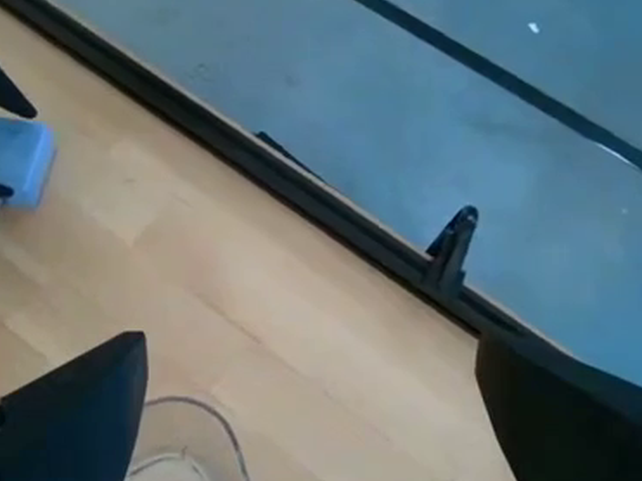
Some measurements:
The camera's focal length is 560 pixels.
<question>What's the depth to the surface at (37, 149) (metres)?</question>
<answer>Roughly 0.379 metres.</answer>
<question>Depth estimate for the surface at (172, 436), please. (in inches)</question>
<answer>Roughly 13.3 inches.</answer>
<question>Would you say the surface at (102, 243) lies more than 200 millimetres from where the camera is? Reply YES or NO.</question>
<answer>YES.</answer>
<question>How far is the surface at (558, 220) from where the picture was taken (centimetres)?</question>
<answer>Roughly 153.0 centimetres.</answer>
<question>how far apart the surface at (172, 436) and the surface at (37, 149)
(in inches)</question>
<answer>Roughly 8.6 inches.</answer>
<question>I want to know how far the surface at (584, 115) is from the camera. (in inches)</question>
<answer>Roughly 67.2 inches.</answer>
